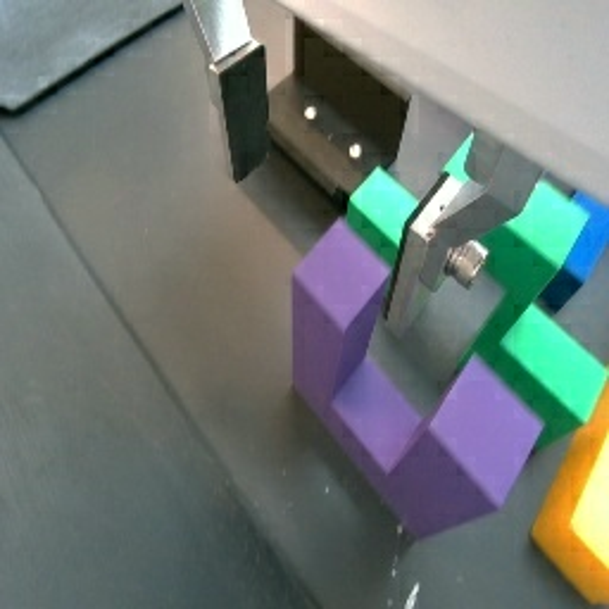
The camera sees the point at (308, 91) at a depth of 340 mm.
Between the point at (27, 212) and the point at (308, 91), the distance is 239 mm.
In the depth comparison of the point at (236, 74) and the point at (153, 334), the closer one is the point at (236, 74).
